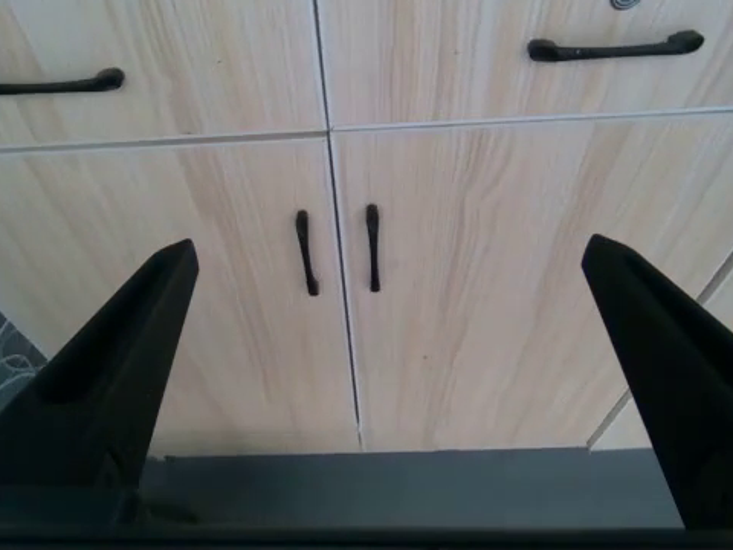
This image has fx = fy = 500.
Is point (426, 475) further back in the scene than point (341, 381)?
yep
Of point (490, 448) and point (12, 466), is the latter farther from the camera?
nope
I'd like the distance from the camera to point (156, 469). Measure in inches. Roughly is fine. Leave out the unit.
42
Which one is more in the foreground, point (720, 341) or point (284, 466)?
point (720, 341)
